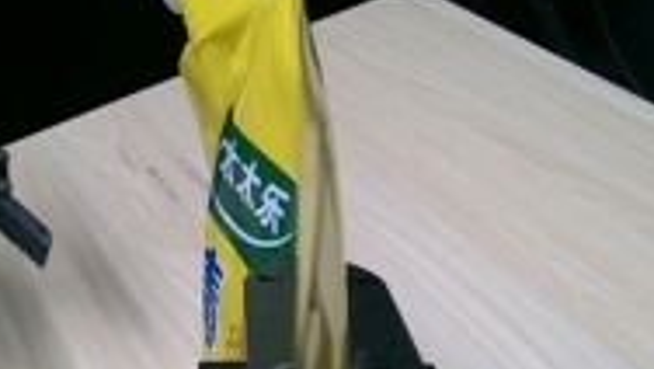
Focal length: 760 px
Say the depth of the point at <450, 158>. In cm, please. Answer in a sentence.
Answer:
Seen from the camera, the point at <450, 158> lies at a depth of 56.3 centimetres.
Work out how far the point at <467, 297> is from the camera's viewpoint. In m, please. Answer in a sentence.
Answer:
Looking through the camera, the point at <467, 297> is about 0.458 metres away.
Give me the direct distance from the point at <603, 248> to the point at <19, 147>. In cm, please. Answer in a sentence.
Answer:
From the point at <603, 248> to the point at <19, 147> it is 45.3 centimetres.
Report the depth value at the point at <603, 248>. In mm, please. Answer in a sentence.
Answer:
Along the camera's viewing axis, the point at <603, 248> is 482 millimetres out.
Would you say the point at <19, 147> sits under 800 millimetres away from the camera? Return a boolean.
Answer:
True
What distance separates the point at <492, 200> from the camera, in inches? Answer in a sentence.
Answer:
The point at <492, 200> appears at a camera distance of 20.6 inches.
